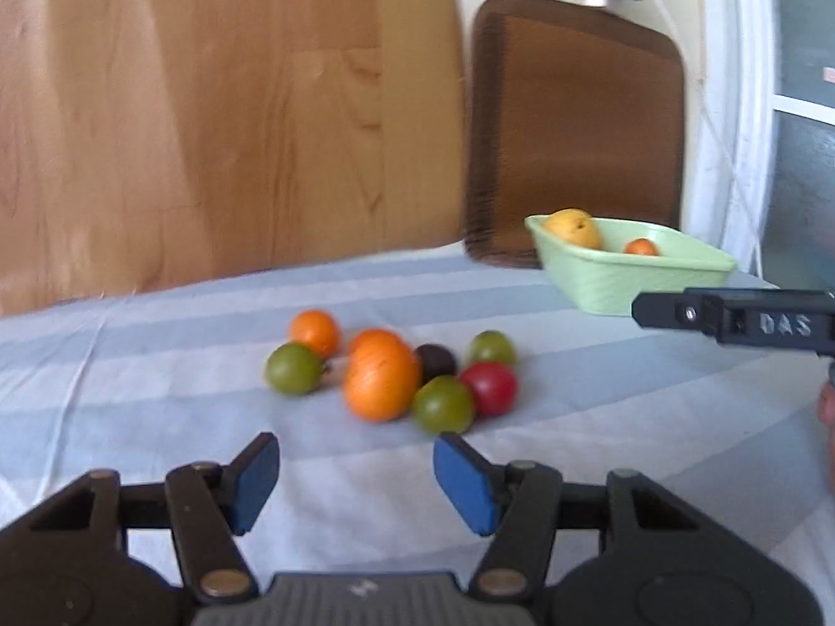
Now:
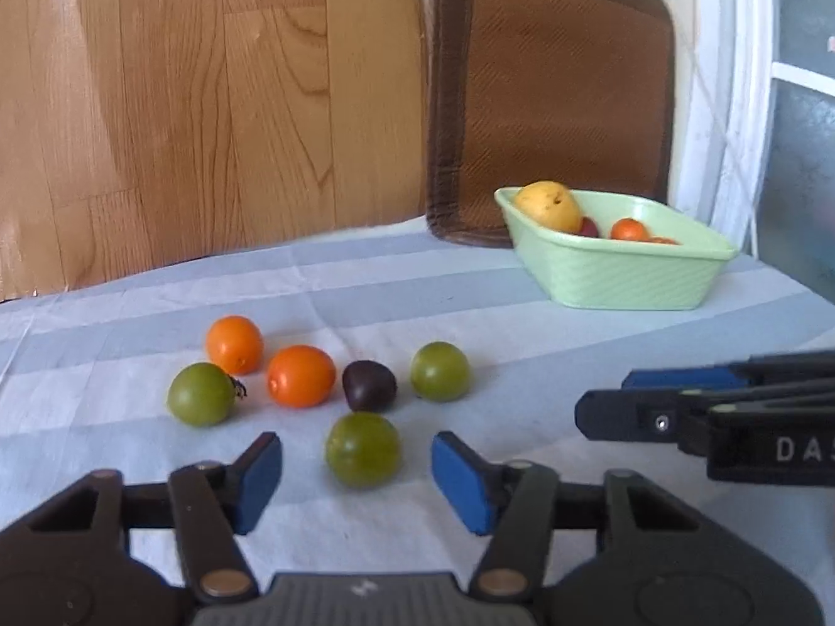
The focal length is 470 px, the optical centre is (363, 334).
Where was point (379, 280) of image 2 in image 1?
[428, 291]
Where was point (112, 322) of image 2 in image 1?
[189, 319]
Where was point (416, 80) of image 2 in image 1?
[457, 118]
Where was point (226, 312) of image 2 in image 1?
[297, 313]
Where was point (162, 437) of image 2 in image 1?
[259, 405]
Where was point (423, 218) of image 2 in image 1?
[460, 243]
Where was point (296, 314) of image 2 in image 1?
[360, 315]
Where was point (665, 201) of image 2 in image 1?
[677, 228]
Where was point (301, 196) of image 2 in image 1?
[353, 220]
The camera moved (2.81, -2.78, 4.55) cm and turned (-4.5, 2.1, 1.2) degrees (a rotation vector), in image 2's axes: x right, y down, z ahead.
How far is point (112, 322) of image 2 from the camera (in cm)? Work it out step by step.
Match in image 1: (189, 319)
Lens distortion: too large to triangulate
Depth by eye ≈ 30.2 cm
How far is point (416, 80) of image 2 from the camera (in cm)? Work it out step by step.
Match in image 1: (457, 118)
Lens distortion: too large to triangulate
Depth by eye ≈ 39.8 cm
